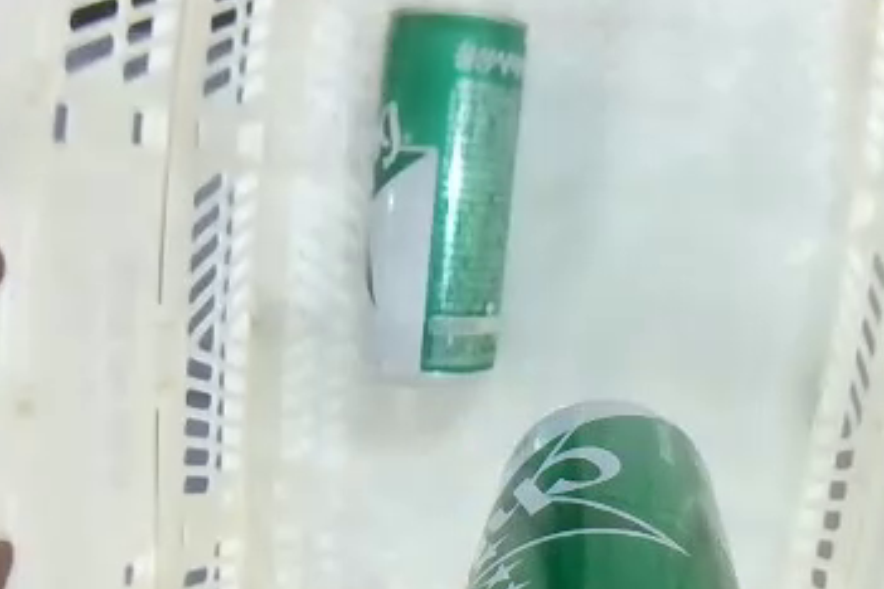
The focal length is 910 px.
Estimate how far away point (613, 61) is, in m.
0.34
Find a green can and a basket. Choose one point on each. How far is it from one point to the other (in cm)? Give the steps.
Green can: pixel (452, 71), depth ≈ 29.5 cm
Basket: pixel (844, 11), depth ≈ 32.1 cm
Offset in the image plane ≈ 15.4 cm
Depth offset = 32.1 - 29.5 = 2.6 cm
Total distance = √(offset in the image plane² + depth offset²) = √(15.4² + 2.6²) = 15.6 cm
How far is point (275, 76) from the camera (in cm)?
34.1
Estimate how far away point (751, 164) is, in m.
0.34
